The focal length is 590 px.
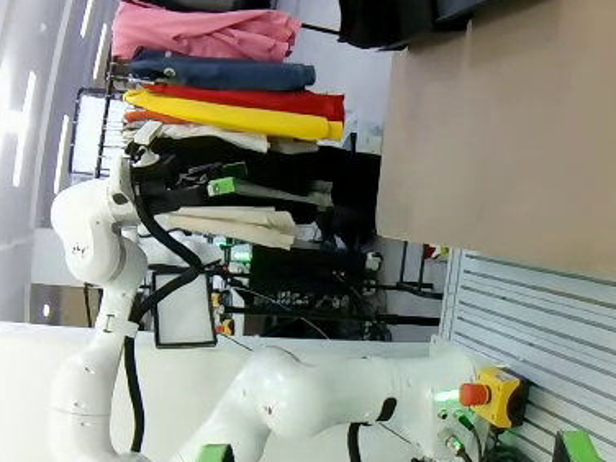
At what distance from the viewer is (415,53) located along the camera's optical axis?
107.8 centimetres

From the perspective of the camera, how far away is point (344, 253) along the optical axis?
134.06 inches

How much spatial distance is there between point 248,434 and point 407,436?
0.29m

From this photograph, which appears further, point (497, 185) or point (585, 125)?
point (497, 185)

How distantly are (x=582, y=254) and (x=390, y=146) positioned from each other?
58.5 centimetres

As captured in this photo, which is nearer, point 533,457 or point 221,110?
point 533,457

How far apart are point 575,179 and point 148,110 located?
1667mm

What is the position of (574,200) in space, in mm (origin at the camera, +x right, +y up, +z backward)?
(301, 38, -633)

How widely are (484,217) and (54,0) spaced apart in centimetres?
562.9

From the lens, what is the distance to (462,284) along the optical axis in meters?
1.11

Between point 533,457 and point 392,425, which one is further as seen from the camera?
point 392,425

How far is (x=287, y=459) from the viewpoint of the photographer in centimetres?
183.5

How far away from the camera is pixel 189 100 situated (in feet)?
6.56

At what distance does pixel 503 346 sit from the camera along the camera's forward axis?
0.95 m

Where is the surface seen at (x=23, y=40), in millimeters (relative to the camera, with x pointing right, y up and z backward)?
(-2563, 1716, -4750)

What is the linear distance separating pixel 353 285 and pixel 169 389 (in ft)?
7.30

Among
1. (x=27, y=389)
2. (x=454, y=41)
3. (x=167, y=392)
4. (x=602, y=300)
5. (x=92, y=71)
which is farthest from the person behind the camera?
(x=92, y=71)

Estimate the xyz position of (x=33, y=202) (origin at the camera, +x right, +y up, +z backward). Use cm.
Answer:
(-264.1, 31.0, -533.1)

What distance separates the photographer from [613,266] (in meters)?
0.56

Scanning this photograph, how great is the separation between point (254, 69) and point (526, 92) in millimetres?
1443

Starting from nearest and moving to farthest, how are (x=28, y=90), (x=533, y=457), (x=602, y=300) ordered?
(x=602, y=300) < (x=533, y=457) < (x=28, y=90)

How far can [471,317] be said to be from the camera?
106.0cm

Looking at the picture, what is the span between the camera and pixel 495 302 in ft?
3.27
